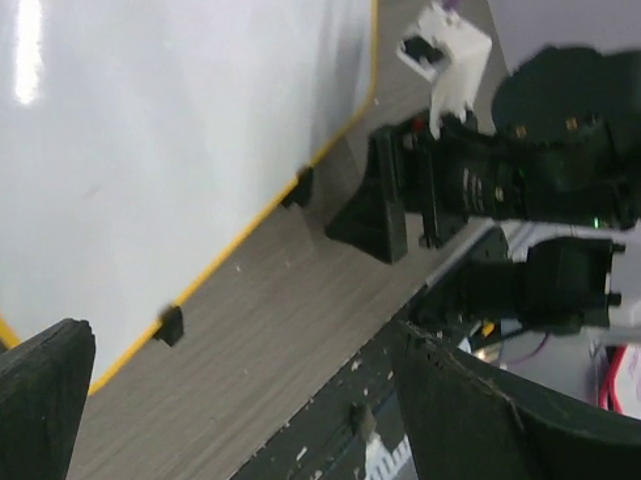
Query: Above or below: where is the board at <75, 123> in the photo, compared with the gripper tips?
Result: above
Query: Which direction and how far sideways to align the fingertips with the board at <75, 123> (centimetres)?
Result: left by 6.6 centimetres
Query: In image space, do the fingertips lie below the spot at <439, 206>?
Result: yes
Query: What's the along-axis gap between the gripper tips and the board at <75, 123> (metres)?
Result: approximately 0.091 metres
